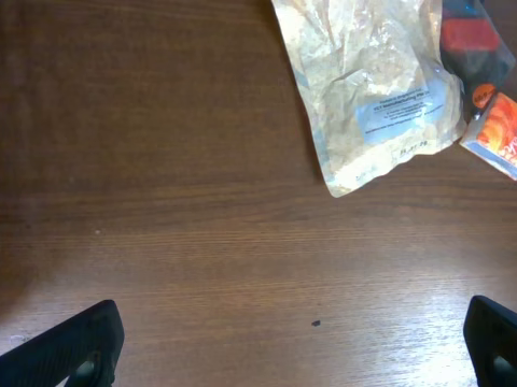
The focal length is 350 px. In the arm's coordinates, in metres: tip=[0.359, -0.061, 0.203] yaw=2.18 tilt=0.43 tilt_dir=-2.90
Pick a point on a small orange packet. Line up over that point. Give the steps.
Small orange packet: at (508, 138)
Going straight down, the gripper lands at: (255, 219)
Error right in the image ~ 0.223 m
Error up in the image ~ 0.073 m
Image right, in the arm's axes = (cos(yaw), sin(yaw)) = (cos(2.18), sin(2.18)) = (-0.572, 0.820)
Image up, in the arm's axes = (-sin(yaw), cos(yaw)) = (-0.820, -0.572)
Move = error right * image right + error up * image up = 0.223 * (-0.572, 0.820) + 0.073 * (-0.820, -0.572) = (-0.187, 0.141) m
New position = tip + move = (0.359, -0.061) + (-0.187, 0.141) = (0.172, 0.080) m
Distance to move = sqrt((-0.187)**2 + 0.141**2) = 0.234 m
Lined up already (within 0.02 m)? 0.234 >= 0.02, so no
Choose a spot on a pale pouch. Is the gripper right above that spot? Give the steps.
Pale pouch: at (379, 91)
Going straight down, the gripper lands at: (255, 219)
Error right in the image ~ 0.099 m
Error up in the image ~ 0.108 m
Image right, in the arm's axes = (cos(yaw), sin(yaw)) = (cos(2.18), sin(2.18)) = (-0.572, 0.820)
Image up, in the arm's axes = (-sin(yaw), cos(yaw)) = (-0.820, -0.572)
Move = error right * image right + error up * image up = 0.099 * (-0.572, 0.820) + 0.108 * (-0.820, -0.572) = (-0.145, 0.019) m
New position = tip + move = (0.359, -0.061) + (-0.145, 0.019) = (0.214, -0.042) m
Distance to move = sqrt((-0.145)**2 + 0.019**2) = 0.146 m
Lined up (within 0.02 m)? 0.146 >= 0.02, so no
